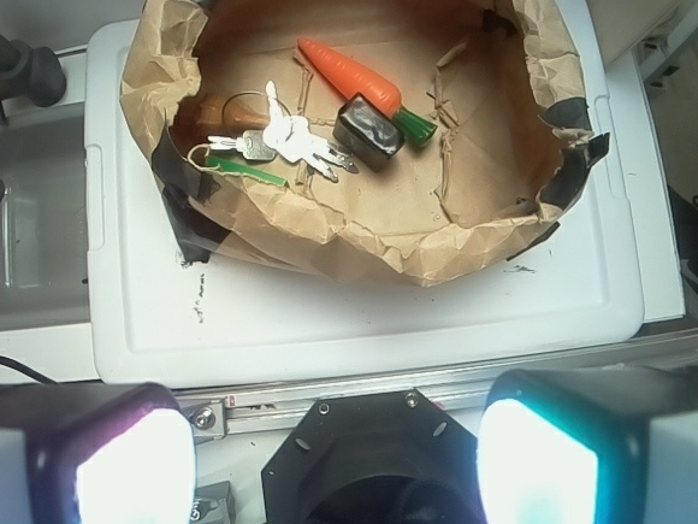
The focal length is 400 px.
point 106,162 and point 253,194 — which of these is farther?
point 106,162

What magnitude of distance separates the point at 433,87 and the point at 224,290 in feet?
0.742

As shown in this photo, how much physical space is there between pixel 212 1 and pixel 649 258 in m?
0.356

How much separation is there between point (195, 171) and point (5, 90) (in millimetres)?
264

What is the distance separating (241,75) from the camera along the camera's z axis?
1.014ft

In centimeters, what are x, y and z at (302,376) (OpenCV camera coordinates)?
(-3.3, 8.3, 28.7)

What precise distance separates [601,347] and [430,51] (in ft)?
0.869

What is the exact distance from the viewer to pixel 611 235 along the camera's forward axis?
305mm

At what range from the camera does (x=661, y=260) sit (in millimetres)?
307

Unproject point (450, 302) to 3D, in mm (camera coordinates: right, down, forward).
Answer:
(75, 30, 296)

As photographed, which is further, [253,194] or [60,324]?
[60,324]

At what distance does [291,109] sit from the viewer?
31.0 cm

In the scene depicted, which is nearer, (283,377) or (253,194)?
(253,194)

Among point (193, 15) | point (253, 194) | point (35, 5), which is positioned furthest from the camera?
point (35, 5)

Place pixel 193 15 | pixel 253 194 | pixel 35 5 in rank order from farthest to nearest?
1. pixel 35 5
2. pixel 193 15
3. pixel 253 194

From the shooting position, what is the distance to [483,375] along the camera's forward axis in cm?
29.5

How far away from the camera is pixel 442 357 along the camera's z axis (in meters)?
0.292

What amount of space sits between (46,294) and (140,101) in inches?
9.66

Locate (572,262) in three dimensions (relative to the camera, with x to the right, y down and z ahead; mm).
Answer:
(169, 0, 304)

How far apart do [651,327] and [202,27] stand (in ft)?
1.245

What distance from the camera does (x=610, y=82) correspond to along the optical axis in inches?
12.33

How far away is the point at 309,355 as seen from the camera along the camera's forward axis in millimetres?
288

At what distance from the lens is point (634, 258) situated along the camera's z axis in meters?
0.304
